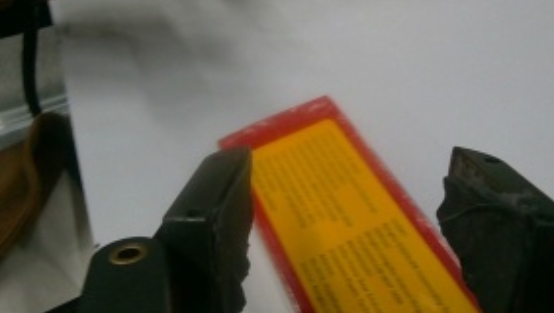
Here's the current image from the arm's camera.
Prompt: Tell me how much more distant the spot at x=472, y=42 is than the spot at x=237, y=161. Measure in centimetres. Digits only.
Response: 19.0

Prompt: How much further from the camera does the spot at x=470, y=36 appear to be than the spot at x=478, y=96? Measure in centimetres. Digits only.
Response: 3.9

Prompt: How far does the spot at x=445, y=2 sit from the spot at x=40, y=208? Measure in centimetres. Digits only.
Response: 30.9

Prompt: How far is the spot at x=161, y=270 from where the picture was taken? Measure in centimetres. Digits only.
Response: 6.6

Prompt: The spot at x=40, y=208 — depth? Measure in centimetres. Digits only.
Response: 24.5

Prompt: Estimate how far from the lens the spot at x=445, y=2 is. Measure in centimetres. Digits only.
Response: 31.9

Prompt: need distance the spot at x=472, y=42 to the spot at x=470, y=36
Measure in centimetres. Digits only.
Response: 0.7

